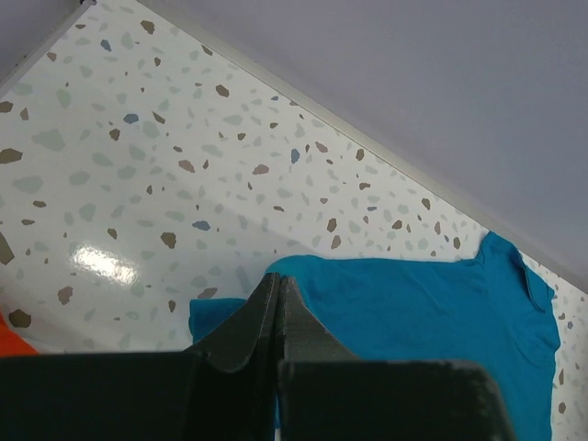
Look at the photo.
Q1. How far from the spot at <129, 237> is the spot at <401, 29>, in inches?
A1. 14.2 inches.

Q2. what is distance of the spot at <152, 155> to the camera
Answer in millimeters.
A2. 402 millimeters.

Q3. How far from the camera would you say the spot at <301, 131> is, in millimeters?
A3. 487 millimeters.

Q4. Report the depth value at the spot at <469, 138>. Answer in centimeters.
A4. 46.7 centimeters.

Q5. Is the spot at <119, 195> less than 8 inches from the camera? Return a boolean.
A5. False

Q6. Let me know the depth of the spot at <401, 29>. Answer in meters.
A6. 0.376 meters.

